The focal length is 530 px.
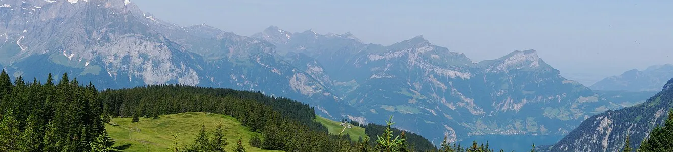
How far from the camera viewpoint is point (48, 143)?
236 ft

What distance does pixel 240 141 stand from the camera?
71.5m

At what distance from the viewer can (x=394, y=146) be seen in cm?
2838

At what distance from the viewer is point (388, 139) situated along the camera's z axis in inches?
1095

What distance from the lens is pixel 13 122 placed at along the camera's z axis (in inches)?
2765

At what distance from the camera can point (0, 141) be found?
64.6 metres

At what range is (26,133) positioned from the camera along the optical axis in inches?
2732

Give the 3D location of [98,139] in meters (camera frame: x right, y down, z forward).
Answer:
(-28.94, 7.80, 62.02)

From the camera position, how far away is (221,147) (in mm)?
70670

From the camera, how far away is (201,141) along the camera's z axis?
6704 centimetres
